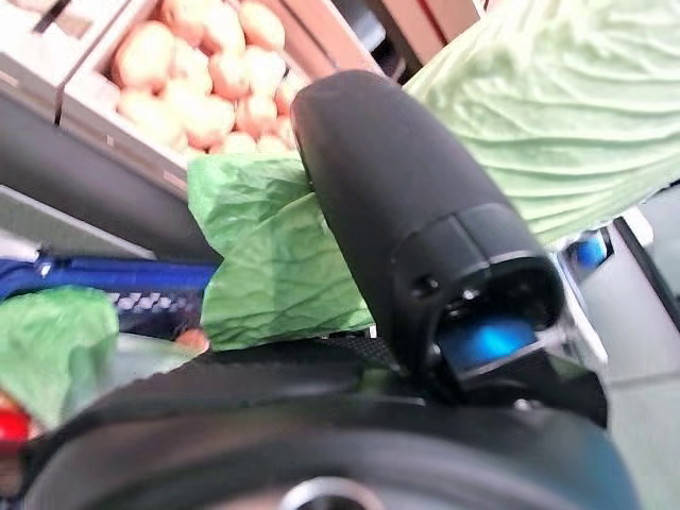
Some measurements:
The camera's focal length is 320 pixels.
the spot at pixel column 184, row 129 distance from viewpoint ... 33 cm.
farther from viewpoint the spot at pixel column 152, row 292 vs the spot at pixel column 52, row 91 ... The spot at pixel column 152, row 292.
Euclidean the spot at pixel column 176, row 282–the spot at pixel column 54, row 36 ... 29 cm.
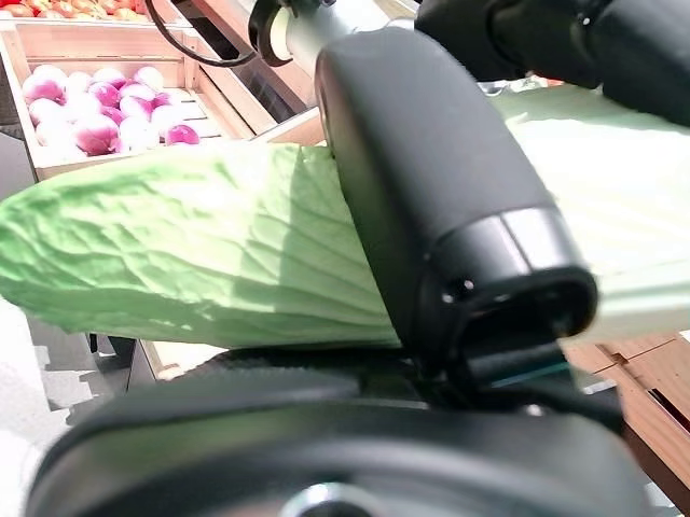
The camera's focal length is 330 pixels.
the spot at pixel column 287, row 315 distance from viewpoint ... 7 cm.
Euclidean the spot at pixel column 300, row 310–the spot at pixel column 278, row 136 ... 40 cm.
